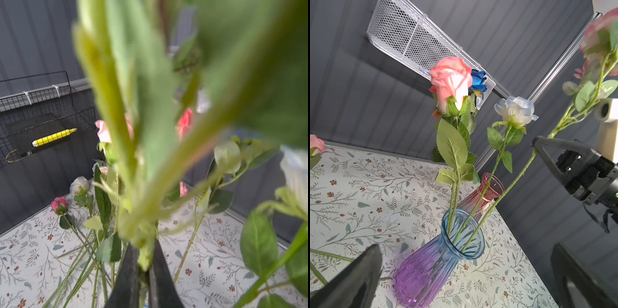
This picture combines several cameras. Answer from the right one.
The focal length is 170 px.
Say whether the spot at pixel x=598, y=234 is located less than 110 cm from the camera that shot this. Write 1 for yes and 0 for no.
1
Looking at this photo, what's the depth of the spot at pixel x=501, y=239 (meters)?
0.756 m
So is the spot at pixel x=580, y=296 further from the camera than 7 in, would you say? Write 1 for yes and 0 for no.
0
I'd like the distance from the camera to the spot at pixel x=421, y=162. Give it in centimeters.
80.7 cm
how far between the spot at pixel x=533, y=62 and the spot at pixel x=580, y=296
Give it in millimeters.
892 mm
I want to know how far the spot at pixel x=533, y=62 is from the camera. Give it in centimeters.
79.2 cm
